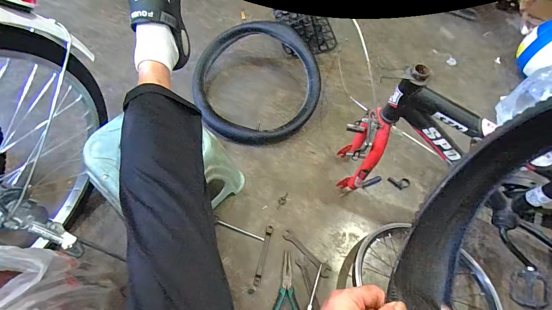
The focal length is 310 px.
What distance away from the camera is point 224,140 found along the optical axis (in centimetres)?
87.7

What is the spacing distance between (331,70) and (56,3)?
105.6 cm

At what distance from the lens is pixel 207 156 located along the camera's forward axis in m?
0.621

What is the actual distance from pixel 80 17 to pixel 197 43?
0.453 m

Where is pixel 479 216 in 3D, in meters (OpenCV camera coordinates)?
(0.549, 0.165, 0.826)

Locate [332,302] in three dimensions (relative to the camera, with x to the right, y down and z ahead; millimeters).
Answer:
(59, 157, 325)

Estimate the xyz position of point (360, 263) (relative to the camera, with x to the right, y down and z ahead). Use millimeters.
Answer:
(188, 243, 684)

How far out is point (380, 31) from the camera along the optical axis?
3.749ft

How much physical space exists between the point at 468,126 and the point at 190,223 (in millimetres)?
484

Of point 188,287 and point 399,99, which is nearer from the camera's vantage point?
point 188,287

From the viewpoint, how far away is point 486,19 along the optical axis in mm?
1135

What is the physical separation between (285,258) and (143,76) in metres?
0.513

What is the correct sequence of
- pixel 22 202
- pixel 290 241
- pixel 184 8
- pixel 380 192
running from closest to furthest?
1. pixel 22 202
2. pixel 290 241
3. pixel 380 192
4. pixel 184 8

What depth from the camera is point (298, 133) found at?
3.001 feet

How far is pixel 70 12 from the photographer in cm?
112.4

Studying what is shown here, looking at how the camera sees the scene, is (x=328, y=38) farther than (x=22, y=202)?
Yes

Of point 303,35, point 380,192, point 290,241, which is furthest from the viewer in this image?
point 303,35

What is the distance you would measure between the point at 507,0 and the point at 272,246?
1.255 m

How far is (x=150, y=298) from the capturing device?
1.270 ft

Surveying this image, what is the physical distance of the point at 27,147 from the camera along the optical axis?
1.788 feet

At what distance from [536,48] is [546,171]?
582mm

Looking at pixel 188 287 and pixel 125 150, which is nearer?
pixel 188 287

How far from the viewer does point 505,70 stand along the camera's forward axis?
1031 mm
